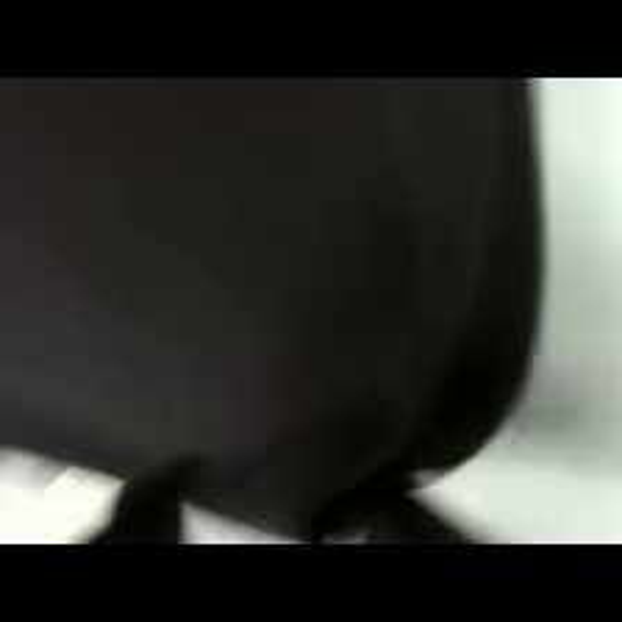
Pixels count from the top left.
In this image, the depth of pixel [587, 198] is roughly 0.113 m.
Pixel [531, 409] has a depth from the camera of 0.142 m.
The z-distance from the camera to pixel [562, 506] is 0.154 m.
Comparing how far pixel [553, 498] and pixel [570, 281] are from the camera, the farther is pixel [553, 498].
